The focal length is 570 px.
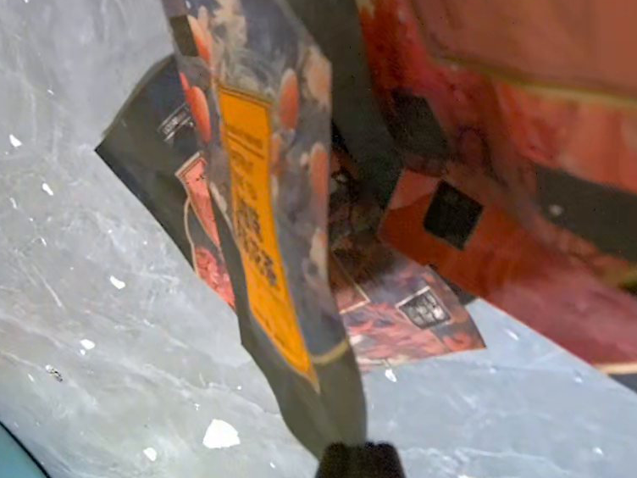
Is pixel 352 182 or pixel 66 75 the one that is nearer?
pixel 352 182

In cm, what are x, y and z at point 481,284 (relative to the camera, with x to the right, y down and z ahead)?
(2.8, 0.7, 9.9)

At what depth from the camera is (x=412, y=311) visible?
0.12 m

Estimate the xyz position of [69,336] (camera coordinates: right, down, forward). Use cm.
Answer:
(-10.4, 3.6, 25.4)

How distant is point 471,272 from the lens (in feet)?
0.33

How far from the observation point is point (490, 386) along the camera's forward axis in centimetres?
14.0

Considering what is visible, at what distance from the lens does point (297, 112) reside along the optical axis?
8.2 centimetres

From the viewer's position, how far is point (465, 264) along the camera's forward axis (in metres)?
0.10

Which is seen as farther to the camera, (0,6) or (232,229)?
(0,6)

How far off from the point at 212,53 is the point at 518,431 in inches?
4.32

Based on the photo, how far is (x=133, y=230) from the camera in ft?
0.60

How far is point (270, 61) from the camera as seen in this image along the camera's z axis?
0.08 meters

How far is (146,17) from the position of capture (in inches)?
5.18

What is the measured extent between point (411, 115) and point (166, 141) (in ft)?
0.27

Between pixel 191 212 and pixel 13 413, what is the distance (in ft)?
0.87

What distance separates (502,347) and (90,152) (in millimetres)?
127

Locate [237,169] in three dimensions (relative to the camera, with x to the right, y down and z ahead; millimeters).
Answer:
(-14, -12, 99)

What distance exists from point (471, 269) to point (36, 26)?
0.13m

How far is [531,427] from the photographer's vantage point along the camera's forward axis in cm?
14.1

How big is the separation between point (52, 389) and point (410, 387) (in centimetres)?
21.1

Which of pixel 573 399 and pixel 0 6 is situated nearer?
pixel 573 399
